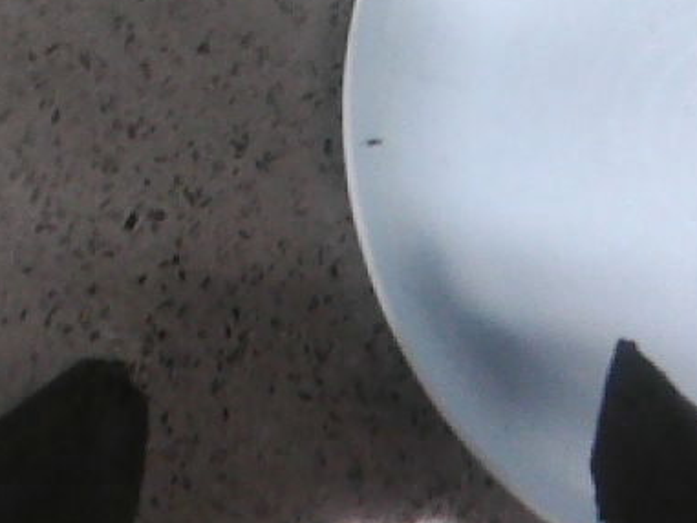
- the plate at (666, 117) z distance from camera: 20 cm
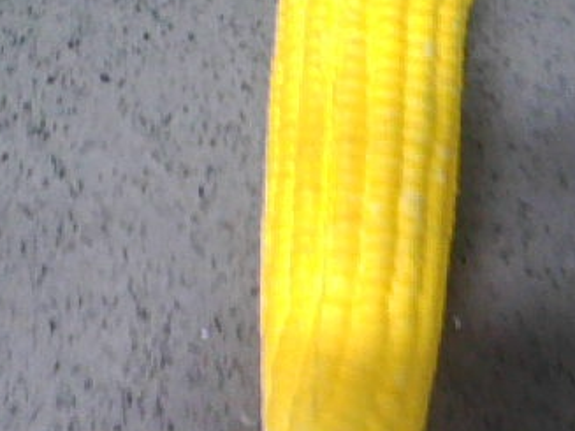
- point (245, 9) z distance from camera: 27 cm
